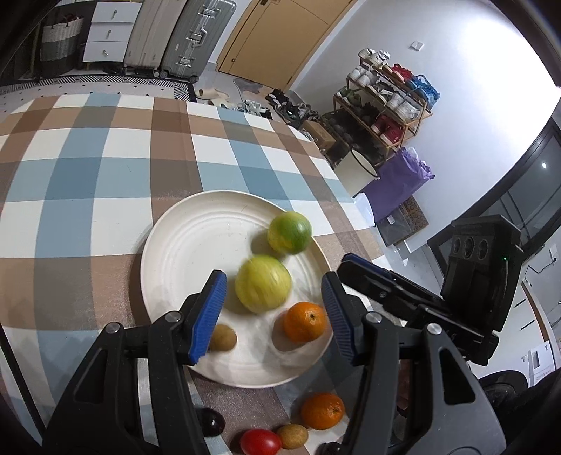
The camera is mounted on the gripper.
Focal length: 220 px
<question>A laser rangefinder at the camera fires one pulse that strikes both the small brown kiwi at pixel (x=223, y=338) and the green fruit at pixel (x=289, y=232). Does the reflection off the small brown kiwi at pixel (x=223, y=338) come back earlier?</question>
<answer>yes</answer>
<question>Swinging the camera right or left: which one points it more at the white plate at pixel (x=182, y=245)?</question>
<answer>left</answer>
<question>To make the green fruit at pixel (x=289, y=232) as far from the camera as the small brown kiwi at pixel (x=223, y=338), which way would the green fruit at pixel (x=289, y=232) need to move, away from the camera or toward the camera?</question>
<answer>toward the camera</answer>
